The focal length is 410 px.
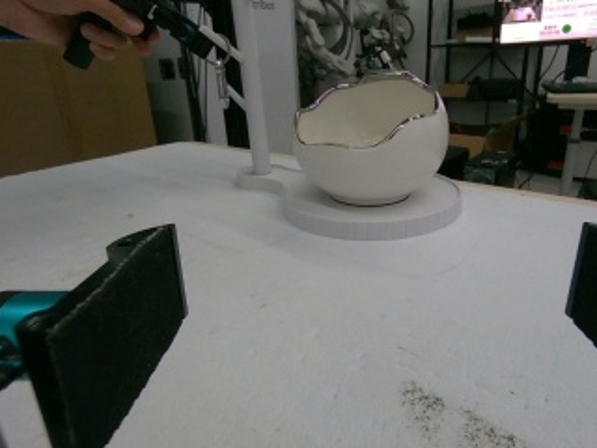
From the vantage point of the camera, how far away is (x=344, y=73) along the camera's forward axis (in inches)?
86.26

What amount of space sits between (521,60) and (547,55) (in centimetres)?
18.3

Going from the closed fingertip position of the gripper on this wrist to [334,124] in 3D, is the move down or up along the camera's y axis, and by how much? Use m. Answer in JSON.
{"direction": "up", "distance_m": 0.104}

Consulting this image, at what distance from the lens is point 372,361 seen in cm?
18.7

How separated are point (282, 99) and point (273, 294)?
1.63 m

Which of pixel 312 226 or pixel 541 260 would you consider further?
pixel 312 226

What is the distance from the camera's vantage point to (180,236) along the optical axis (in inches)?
13.64

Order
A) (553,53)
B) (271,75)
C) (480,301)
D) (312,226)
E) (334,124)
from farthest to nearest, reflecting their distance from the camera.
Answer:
(553,53), (271,75), (334,124), (312,226), (480,301)

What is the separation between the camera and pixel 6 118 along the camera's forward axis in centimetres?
122.1

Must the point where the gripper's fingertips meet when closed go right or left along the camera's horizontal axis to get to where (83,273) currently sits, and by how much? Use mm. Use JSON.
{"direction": "left", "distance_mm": 168}

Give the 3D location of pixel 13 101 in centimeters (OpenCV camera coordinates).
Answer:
(-81.8, -35.3, 123.1)

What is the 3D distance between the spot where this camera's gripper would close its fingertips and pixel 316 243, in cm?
20.2

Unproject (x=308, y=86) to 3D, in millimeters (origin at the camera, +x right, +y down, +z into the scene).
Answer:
(59, -728, 2150)

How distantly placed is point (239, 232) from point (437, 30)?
2.82m

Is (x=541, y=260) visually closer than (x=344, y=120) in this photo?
Yes

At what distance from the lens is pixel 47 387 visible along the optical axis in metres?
0.05

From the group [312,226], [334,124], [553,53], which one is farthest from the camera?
[553,53]

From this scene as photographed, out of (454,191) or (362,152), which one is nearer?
(362,152)

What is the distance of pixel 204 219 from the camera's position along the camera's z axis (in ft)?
1.25

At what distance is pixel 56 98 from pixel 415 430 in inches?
58.58

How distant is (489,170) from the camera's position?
4.118 feet

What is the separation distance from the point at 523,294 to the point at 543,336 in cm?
3.9

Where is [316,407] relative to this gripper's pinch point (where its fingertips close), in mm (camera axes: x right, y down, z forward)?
(-11, 67, 54)

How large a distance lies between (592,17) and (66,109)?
68.62 inches

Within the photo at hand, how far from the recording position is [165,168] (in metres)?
0.57

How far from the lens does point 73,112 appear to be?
1.37m

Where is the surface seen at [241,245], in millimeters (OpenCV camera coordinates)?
(-43, 17, 319)
